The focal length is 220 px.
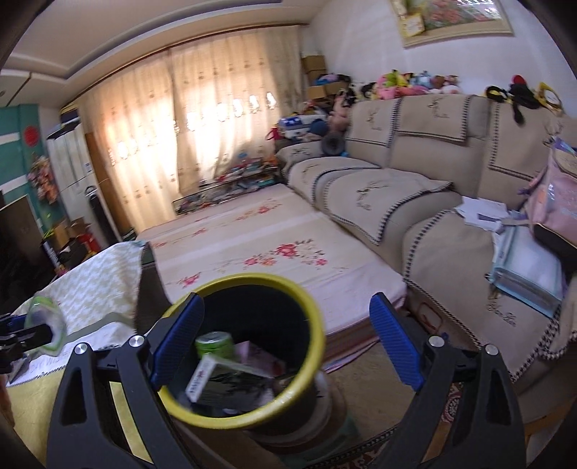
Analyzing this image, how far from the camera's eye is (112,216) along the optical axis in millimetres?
2063

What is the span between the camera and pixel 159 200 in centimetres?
249.8

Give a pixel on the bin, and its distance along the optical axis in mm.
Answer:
(317,325), 224 mm

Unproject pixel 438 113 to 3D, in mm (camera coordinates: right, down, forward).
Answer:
(894, -723, 929)

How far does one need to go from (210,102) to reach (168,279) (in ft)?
7.047

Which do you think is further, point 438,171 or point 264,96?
point 264,96

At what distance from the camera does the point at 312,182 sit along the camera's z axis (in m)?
1.554

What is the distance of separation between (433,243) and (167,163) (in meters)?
2.798

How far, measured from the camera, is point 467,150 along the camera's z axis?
0.811m

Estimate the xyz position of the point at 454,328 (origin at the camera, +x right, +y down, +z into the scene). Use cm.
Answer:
(58.4, 32.0, 56.0)

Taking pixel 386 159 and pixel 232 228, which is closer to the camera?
pixel 386 159

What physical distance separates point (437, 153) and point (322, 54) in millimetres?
2220

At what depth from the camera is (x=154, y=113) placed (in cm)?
205.1

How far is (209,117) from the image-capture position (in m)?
2.315

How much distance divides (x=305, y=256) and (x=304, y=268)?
0.102 meters

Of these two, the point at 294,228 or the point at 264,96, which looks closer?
the point at 294,228

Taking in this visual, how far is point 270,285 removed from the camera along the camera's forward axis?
31.3cm

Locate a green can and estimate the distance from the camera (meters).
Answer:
(215, 345), 0.292 meters

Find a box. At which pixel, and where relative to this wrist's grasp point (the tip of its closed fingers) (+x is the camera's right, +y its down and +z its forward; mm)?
(202,379), offset (-105, 140, 88)

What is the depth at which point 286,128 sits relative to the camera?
6.790 feet
